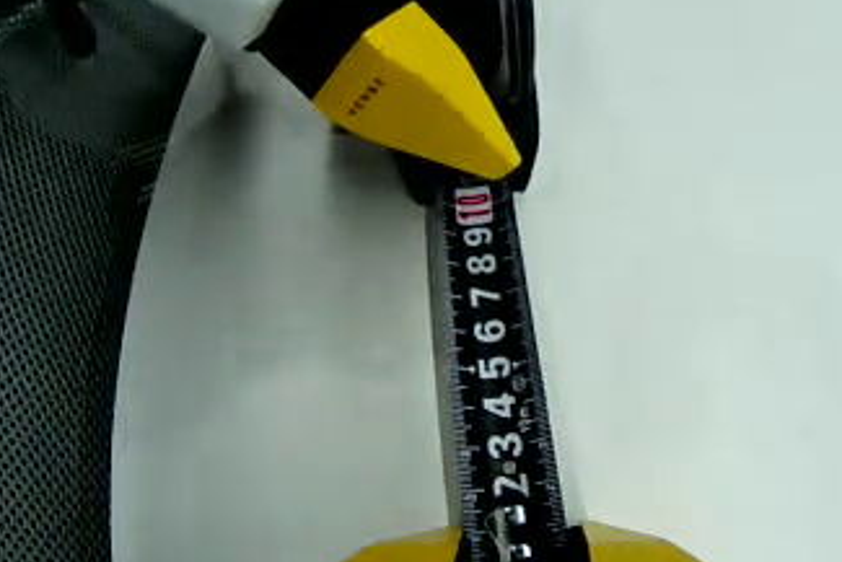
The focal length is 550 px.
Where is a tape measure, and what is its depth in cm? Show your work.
Position in the image: (498, 431)
Endpoints: (448, 386), (540, 372)
Size in pixels = √((540 - 448)² + (386 - 372)²) = 93 px
Physical size ≈ 2.2 cm
Distance = focal length · physical size / size in pixels = 550 · 2.2 / 93 = 13.0 cm
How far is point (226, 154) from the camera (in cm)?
19.1
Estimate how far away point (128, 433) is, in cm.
14.0
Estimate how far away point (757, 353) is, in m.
0.14
